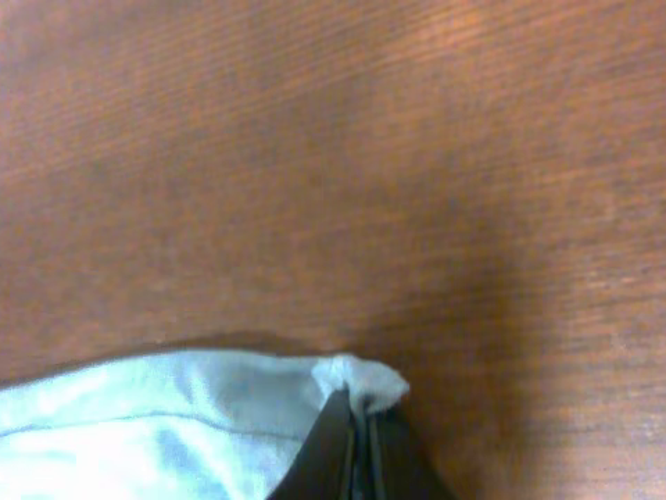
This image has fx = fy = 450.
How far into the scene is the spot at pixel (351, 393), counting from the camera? approximately 10.0cm
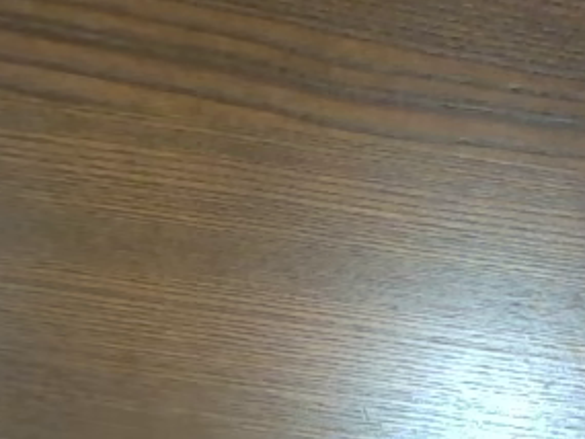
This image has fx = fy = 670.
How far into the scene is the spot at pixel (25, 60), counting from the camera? approximately 21.3cm
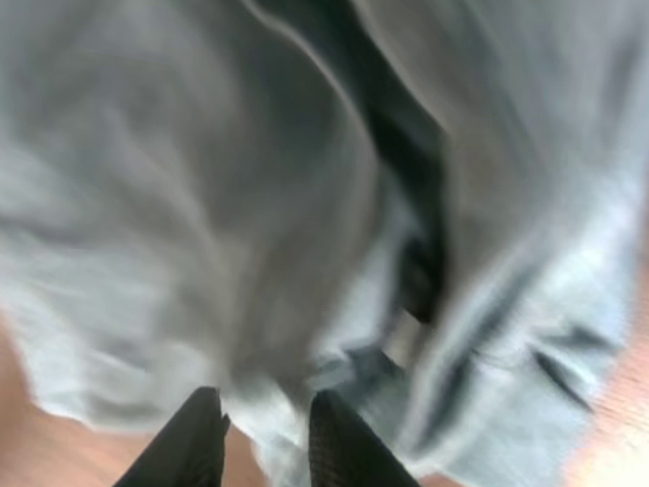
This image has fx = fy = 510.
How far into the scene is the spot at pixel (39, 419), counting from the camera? approximately 25.7cm
